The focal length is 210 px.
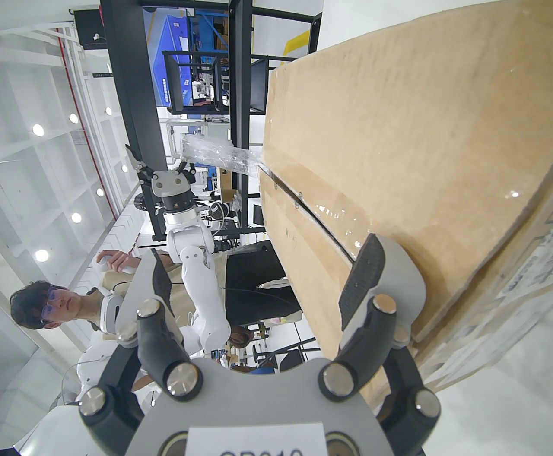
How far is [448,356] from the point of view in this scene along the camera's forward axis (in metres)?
0.100

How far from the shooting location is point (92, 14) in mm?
2222

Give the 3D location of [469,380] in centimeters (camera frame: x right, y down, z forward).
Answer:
(22.1, 17.2, 21.6)

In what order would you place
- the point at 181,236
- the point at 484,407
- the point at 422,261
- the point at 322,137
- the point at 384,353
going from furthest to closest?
the point at 181,236, the point at 484,407, the point at 322,137, the point at 422,261, the point at 384,353

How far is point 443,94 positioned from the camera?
6.8 cm

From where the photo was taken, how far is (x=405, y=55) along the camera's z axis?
0.262 ft

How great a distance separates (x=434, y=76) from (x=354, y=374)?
0.335ft

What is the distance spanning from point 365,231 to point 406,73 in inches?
2.92

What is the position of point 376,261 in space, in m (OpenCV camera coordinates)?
(0.041, 0.014, 0.083)

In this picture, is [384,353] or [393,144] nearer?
[384,353]

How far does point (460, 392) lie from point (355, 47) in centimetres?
36.0

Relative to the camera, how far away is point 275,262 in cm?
96.5

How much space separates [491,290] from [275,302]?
2.908ft

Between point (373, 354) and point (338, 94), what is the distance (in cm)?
13.8

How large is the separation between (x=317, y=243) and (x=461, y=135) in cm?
11.6

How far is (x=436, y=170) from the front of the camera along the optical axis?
0.244ft

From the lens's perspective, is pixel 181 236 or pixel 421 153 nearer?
pixel 421 153

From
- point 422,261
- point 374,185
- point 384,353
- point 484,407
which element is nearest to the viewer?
point 384,353

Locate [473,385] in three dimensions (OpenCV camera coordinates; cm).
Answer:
(22.2, 17.6, 21.2)

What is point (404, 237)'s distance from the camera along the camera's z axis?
3.58 inches

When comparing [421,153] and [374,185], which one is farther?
[374,185]

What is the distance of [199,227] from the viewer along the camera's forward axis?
485mm

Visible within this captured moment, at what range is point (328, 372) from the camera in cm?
5.5
